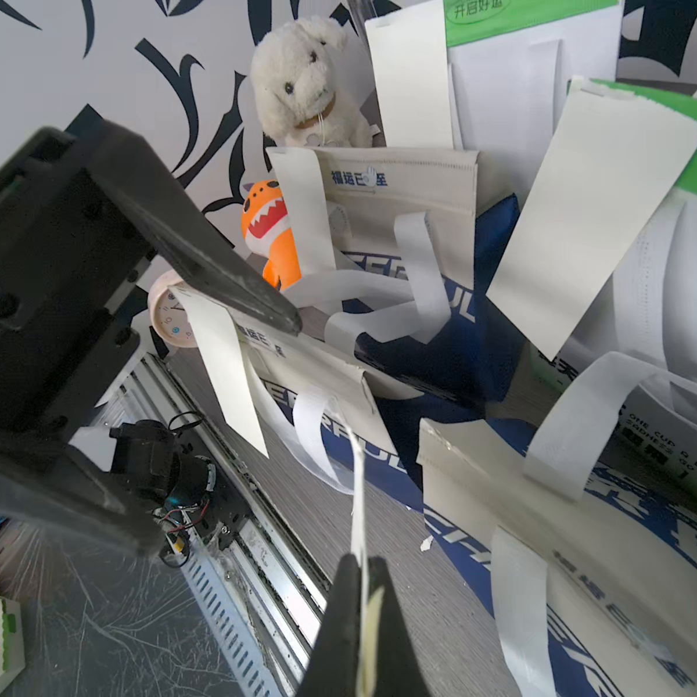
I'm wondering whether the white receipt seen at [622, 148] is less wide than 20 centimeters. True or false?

true

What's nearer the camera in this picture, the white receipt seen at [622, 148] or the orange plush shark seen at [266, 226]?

the white receipt

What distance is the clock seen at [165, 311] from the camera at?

around 60.5 centimeters

